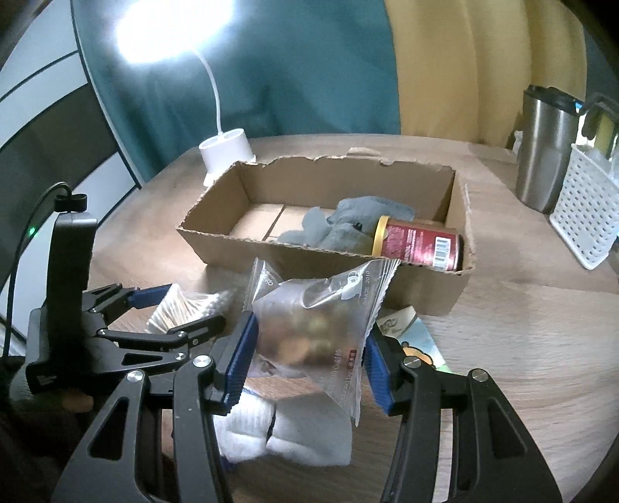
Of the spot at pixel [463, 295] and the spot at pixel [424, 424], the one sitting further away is the spot at pixel [463, 295].
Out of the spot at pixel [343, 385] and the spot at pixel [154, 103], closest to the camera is the spot at pixel [343, 385].
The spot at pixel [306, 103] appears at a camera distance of 0.428 metres.
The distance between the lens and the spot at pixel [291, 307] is 0.110 metres.
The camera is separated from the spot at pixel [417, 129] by 0.392 metres.
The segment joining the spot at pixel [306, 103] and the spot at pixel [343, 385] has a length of 0.501 metres.
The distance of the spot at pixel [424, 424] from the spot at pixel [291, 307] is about 0.078 metres.
